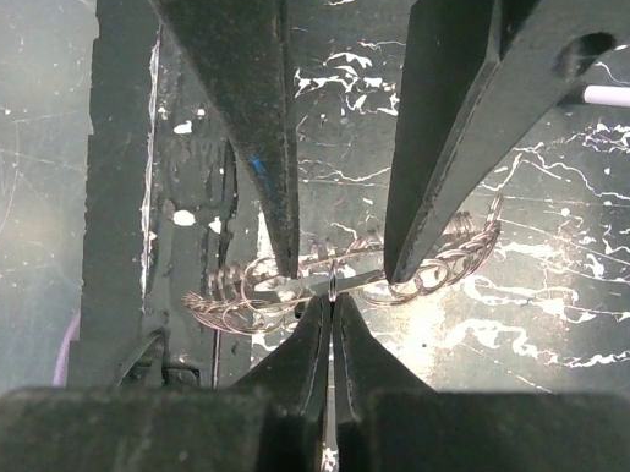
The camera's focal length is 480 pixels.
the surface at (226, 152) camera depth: 41.6 cm
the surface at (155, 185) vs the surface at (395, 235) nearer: The surface at (395, 235)
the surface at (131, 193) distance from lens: 41.8 cm
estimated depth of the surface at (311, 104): 40.5 cm
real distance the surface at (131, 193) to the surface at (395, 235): 34.3 cm
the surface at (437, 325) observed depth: 40.2 cm
